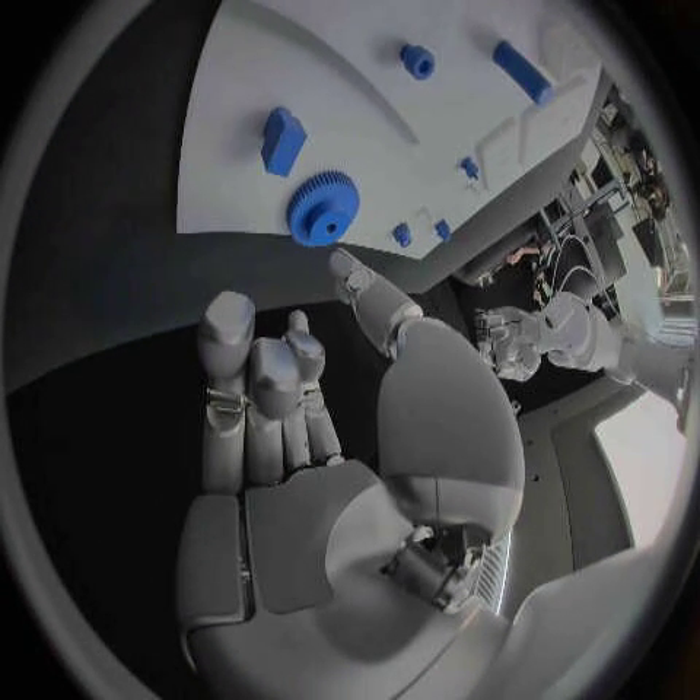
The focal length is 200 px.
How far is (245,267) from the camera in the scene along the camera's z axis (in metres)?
0.172

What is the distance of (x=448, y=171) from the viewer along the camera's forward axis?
0.526 feet

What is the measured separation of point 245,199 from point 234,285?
0.095 metres

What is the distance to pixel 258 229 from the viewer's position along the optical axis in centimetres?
13.6

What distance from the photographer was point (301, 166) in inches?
4.21

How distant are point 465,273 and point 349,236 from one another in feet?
5.339

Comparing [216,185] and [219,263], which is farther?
[219,263]

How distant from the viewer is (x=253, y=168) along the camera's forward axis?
91 mm

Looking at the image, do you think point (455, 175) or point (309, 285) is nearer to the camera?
point (455, 175)

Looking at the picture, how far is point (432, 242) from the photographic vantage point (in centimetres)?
32.5

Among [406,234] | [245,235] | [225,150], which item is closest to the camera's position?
[225,150]

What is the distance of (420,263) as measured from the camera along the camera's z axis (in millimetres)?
424

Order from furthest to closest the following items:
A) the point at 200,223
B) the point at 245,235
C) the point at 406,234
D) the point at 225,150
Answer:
the point at 406,234 → the point at 245,235 → the point at 200,223 → the point at 225,150

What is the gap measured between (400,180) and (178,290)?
0.729ft

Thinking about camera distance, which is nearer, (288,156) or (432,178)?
(288,156)

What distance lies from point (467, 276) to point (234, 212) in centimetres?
175.5

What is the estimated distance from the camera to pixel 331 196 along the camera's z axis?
12.8 centimetres

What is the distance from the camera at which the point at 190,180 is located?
0.073m

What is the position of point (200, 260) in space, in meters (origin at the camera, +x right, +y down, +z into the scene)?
(-0.119, -0.059, 0.131)

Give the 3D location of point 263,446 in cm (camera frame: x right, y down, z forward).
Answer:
(-3.5, 3.4, 7.8)

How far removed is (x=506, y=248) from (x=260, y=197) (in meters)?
1.697

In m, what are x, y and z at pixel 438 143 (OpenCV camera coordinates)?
(0.081, -0.143, 0.123)

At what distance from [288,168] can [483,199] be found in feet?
1.061
